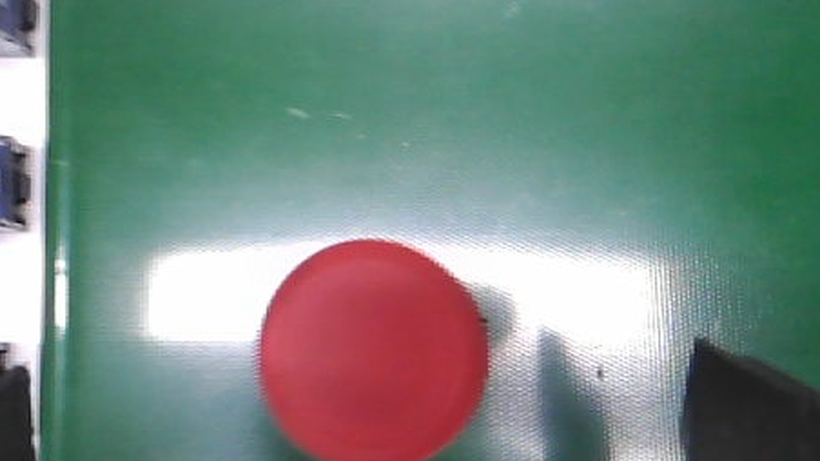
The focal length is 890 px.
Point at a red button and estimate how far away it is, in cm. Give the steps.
Pixel: (374, 347)
Edge pixels: (260, 356), (487, 356)
Apparent size = 487 - 260 = 227 px
Real size ≈ 3.6 cm
Distance = focal length * real size / apparent size = 890 * 3.6 / 227 = 14.1 cm
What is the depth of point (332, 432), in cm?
13.7
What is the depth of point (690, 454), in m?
0.102
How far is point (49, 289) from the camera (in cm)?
22.5
